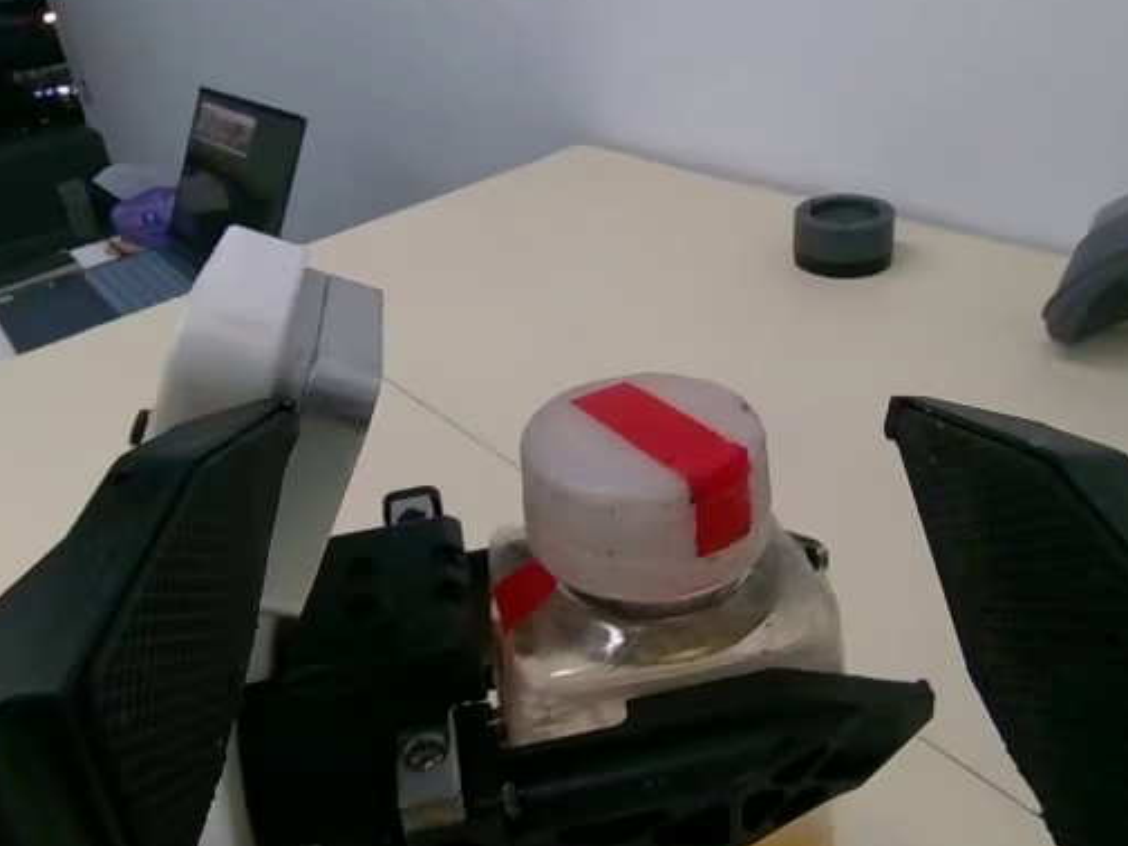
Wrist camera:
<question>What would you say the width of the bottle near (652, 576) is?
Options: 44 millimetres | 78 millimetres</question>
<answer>44 millimetres</answer>
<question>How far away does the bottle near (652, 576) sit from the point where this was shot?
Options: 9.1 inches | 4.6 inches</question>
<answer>4.6 inches</answer>
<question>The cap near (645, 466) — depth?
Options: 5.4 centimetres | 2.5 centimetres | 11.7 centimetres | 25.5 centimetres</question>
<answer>11.7 centimetres</answer>
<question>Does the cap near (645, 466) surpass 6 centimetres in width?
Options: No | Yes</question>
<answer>No</answer>
